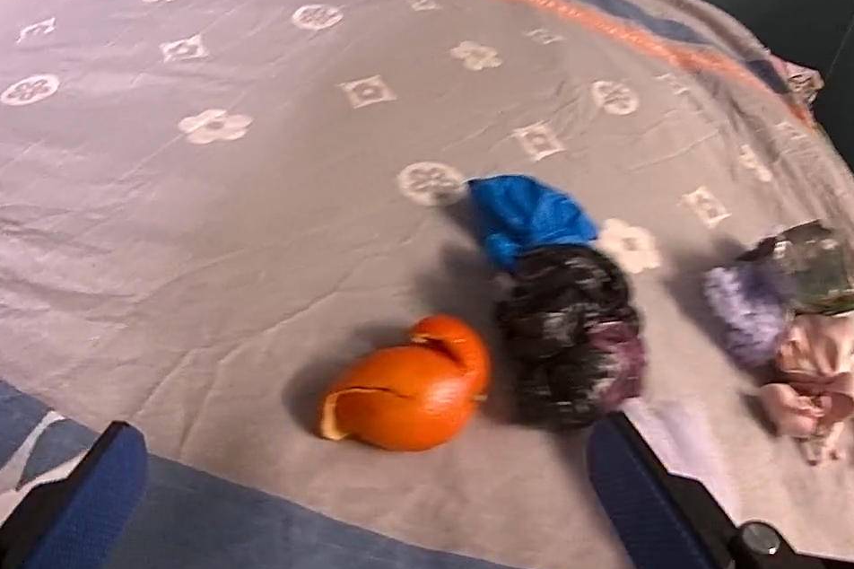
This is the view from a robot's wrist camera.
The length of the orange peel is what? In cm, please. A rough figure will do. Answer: 7
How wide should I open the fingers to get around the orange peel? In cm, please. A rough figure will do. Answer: 4
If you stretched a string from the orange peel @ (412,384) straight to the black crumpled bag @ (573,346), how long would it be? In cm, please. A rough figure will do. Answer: 7
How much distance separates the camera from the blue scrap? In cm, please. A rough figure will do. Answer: 28
